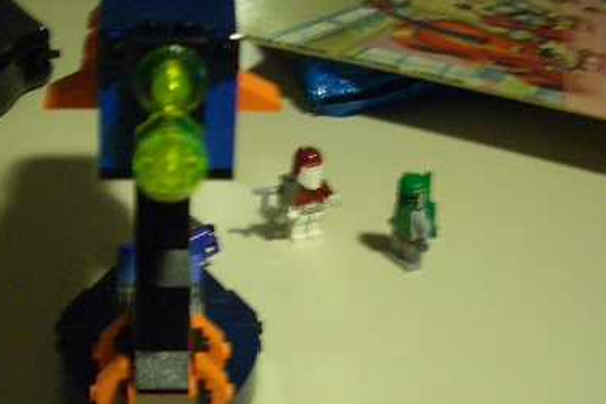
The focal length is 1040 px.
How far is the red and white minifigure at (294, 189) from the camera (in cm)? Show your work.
Edges: (292, 157), (322, 230)
Physical size ≈ 3.5 cm
Apparent size = √((322 − 292)² + (230 − 157)²) = 79 px
Distance = focal length × physical size / apparent size = 1040 × 3.5 / 79 = 46.1 cm
